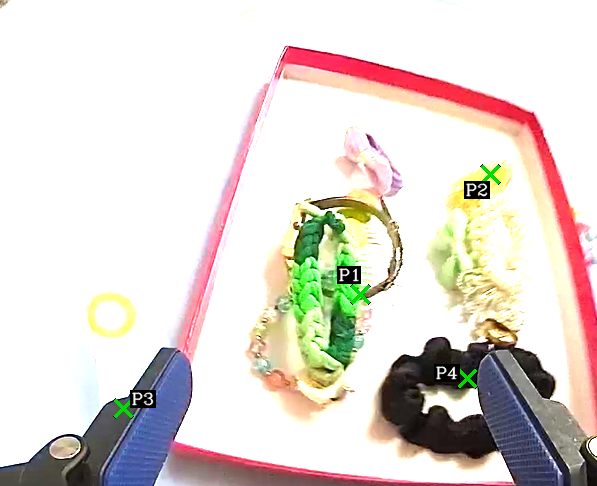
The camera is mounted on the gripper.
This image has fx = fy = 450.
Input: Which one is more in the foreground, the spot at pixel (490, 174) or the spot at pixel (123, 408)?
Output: The spot at pixel (123, 408).
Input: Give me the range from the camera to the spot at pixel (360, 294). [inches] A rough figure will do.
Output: 8 inches.
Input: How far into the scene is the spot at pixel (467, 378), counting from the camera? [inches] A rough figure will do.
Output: 8 inches.
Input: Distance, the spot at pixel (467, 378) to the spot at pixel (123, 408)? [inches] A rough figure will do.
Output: 7 inches.
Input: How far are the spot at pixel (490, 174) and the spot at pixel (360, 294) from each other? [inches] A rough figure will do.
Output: 5 inches.
